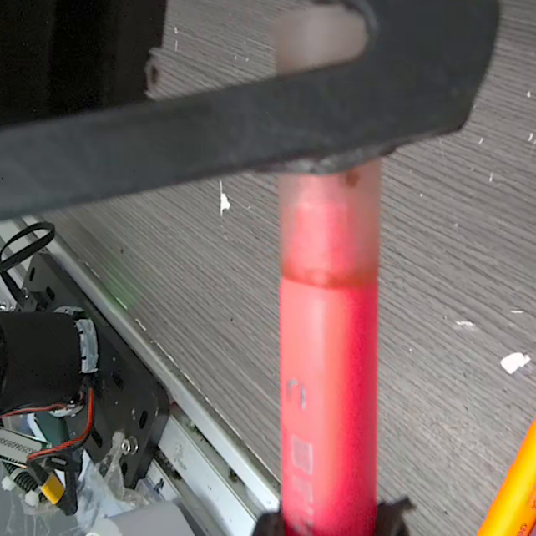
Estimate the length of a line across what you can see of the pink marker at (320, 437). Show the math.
True span ~ 1.4 cm
Endpoints: (282, 437), (376, 437)
Span in pixels = 376 - 282 = 94 px
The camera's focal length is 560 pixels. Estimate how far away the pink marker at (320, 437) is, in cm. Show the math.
Distance from the camera = focal length * true span / span in pixels = 560 * 1.4 / 94 = 8.3 cm
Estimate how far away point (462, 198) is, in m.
0.25
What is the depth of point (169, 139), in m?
0.07
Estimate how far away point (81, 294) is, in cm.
41.7
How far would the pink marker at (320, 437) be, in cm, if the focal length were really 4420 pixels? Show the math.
Distance from the camera = focal length * true span / span in pixels = 4420 * 1.4 / 94 = 65.8 cm
